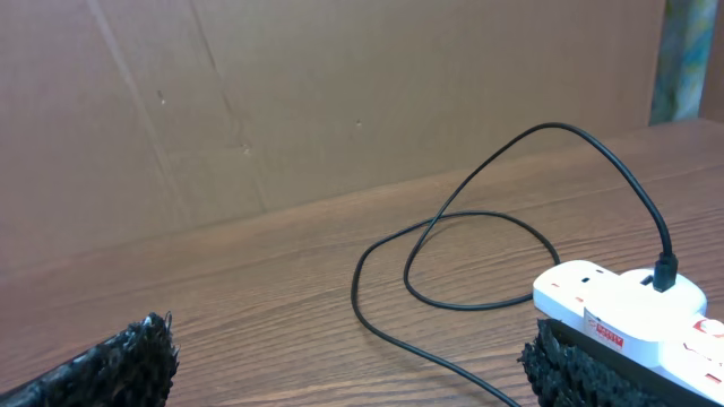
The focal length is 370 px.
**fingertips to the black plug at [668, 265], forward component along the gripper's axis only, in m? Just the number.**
0.127

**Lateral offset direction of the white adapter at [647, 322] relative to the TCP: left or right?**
right

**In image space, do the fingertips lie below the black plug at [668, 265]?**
yes

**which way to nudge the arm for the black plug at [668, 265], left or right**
right

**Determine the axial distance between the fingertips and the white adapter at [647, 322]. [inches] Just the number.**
4.1

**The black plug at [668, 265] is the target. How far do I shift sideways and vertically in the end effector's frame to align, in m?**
0.200 right; 0.064 down

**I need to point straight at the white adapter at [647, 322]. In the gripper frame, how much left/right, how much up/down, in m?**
0.179 right; 0.091 down

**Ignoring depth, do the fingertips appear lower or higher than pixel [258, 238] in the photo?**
lower

